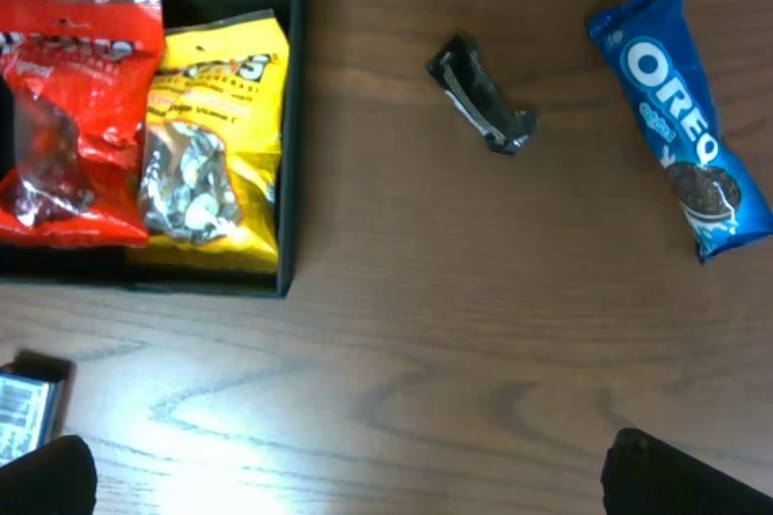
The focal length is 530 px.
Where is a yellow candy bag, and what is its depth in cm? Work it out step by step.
Location: (216, 90)
Edge pixels: (202, 266), (222, 21)
Apparent size = √((222 − 202)² + (266 − 21)²) = 246 px
True size ≈ 13.9 cm
Depth = focal length × true size ÷ apparent size = 530 × 13.9 ÷ 246 = 29.9 cm
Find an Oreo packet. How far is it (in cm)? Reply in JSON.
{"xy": [640, 33], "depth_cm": 32.8}
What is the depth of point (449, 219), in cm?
36.5
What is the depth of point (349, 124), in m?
0.357
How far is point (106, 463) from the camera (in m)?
0.365
